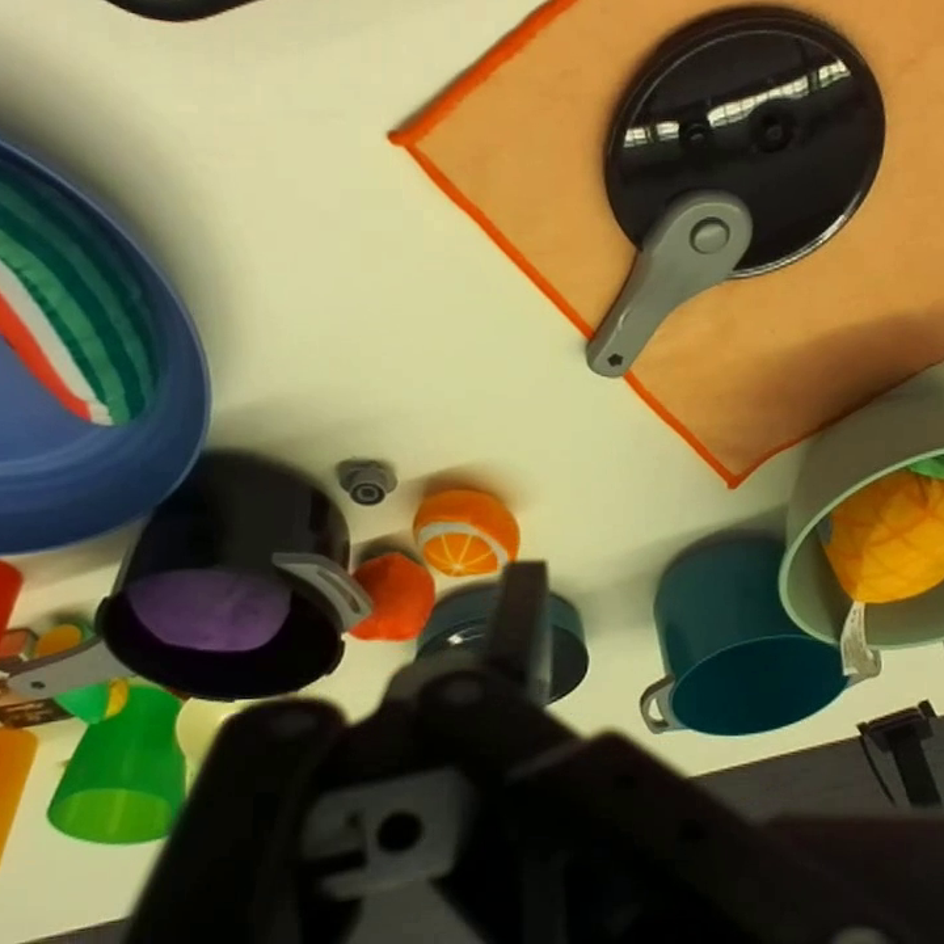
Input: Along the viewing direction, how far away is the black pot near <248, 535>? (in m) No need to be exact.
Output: 0.47 m.
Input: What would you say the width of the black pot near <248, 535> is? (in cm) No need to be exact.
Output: 11 cm.
